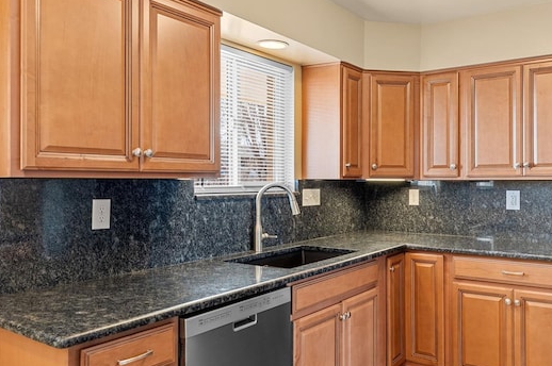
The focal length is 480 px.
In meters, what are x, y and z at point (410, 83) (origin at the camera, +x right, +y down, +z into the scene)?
(0.90, -0.66, 3.14)

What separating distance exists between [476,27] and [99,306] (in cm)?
269

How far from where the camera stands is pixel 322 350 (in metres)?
2.20

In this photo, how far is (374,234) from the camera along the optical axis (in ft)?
11.0

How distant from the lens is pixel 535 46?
2.73 metres

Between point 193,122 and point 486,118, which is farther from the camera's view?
point 486,118

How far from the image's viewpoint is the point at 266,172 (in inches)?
112

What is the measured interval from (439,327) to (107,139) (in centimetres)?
215

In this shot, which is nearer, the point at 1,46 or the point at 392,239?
the point at 1,46

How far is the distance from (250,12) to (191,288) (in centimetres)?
127

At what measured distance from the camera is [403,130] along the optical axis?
10.2ft

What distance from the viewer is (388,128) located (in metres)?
3.10

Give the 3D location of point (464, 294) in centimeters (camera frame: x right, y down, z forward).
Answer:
(107, 63, 267)

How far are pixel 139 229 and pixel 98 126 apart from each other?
62cm

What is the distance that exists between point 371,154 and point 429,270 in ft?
2.67

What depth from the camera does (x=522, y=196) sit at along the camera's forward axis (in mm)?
3009

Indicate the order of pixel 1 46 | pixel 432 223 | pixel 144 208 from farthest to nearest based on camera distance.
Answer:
pixel 432 223 > pixel 144 208 > pixel 1 46

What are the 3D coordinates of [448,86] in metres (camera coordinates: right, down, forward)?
(1.11, -0.62, 3.04)

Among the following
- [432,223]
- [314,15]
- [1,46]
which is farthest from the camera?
[432,223]

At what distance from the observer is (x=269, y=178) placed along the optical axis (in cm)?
287

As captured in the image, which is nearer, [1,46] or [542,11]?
[1,46]

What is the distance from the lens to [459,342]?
8.89ft

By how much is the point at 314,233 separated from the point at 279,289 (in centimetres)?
120
